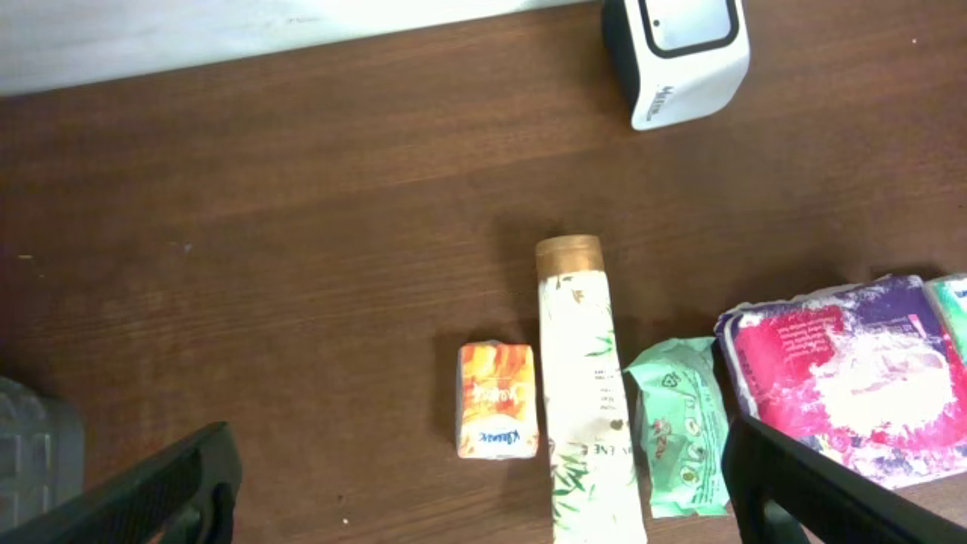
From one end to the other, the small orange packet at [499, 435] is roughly 77mm.
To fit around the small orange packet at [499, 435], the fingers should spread 52mm.
